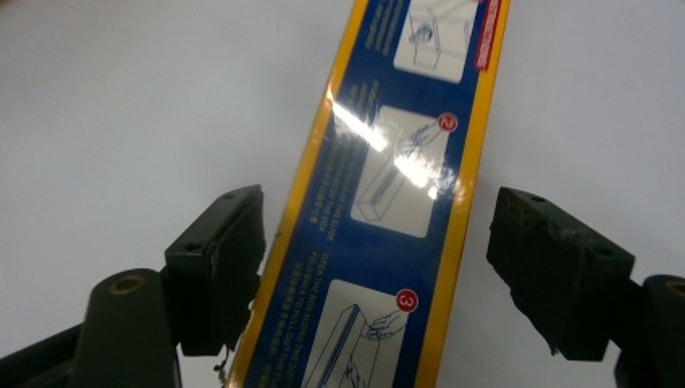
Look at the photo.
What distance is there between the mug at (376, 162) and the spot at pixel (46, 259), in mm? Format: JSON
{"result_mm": null}
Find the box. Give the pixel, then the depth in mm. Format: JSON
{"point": [388, 201], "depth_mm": 99}
